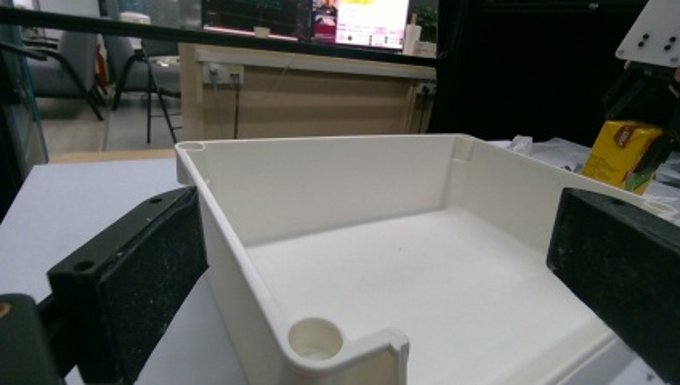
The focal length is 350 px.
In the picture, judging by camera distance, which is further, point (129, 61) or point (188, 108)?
point (129, 61)

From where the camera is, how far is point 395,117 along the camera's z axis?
1.857 m

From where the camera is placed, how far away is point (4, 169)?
1054mm

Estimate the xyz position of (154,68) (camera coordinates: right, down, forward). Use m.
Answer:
(-1.160, -0.780, 2.163)

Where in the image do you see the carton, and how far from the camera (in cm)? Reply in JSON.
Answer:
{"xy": [623, 151], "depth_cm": 35.7}

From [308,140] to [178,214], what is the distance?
20.5 centimetres

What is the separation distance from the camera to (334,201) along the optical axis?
0.313 metres

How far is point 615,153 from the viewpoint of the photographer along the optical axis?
1.187 feet

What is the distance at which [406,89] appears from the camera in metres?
1.810

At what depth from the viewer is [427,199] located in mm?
378

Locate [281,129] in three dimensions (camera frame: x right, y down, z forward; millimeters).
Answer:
(-275, -298, 1632)

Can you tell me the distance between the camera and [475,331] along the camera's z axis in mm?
225

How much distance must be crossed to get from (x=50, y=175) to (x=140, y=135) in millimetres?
2014

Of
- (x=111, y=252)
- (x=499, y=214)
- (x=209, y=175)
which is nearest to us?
(x=111, y=252)

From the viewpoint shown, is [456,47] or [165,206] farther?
[456,47]

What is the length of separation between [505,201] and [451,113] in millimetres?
951

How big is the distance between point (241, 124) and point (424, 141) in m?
1.344

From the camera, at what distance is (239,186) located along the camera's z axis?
263mm
